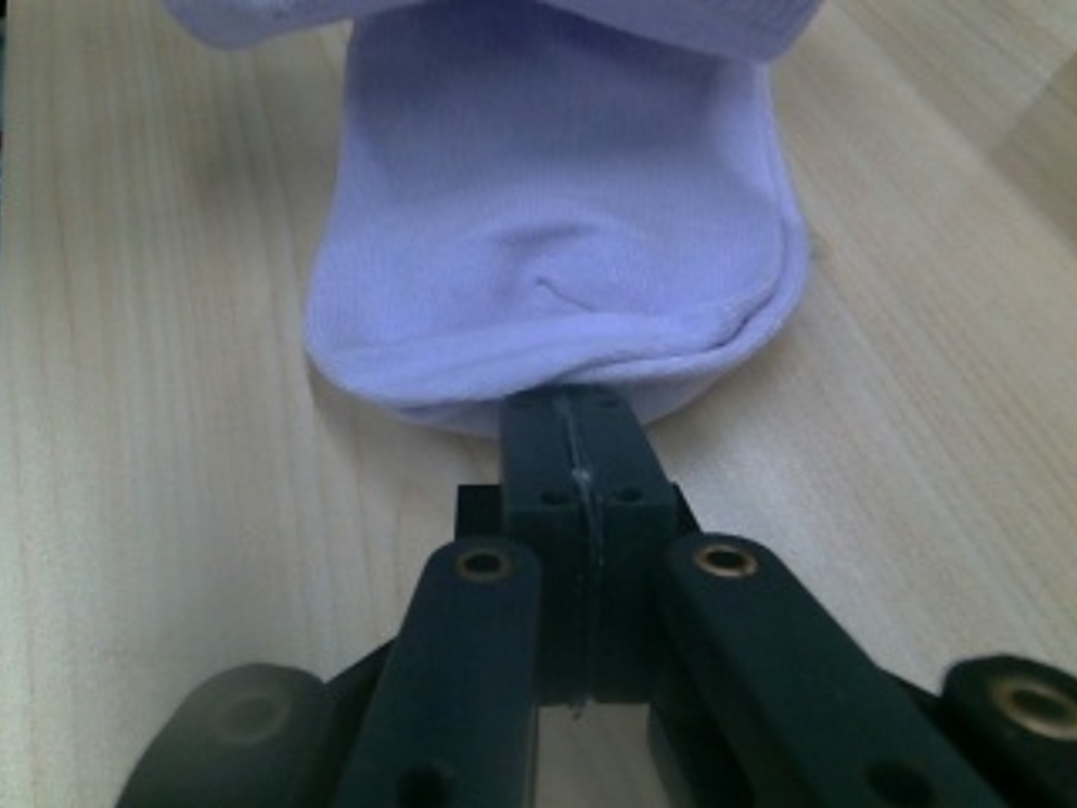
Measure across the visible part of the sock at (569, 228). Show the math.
True size: about 7.9 cm
Opposite edges: (337, 191), (802, 265)
Size in the image = sqrt((802 - 337)^2 + (265 - 191)^2) = 471 px
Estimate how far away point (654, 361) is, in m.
0.10
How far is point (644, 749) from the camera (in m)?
0.10
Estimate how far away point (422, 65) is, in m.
0.14
